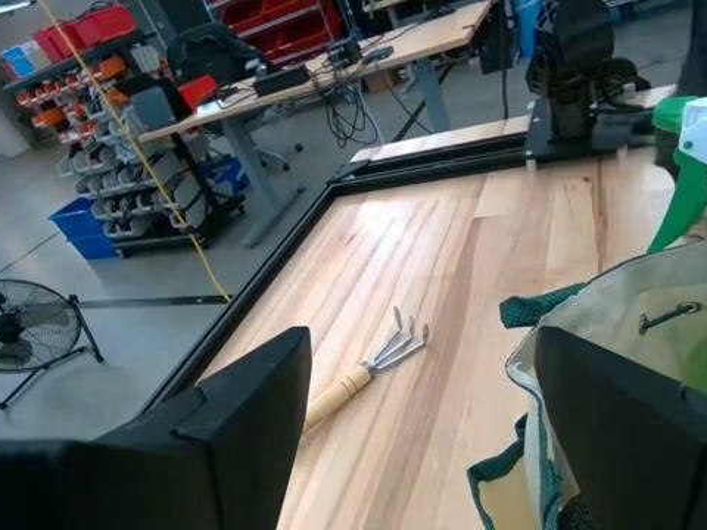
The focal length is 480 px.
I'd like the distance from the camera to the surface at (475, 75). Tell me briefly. Maybe 3.48 m.
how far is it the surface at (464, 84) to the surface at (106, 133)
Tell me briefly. Close to 2.34 m.
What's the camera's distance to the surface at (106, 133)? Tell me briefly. About 2.63 m from the camera.
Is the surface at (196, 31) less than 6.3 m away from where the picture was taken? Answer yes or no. Yes.
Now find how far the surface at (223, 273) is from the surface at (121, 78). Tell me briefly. approx 1.15 m
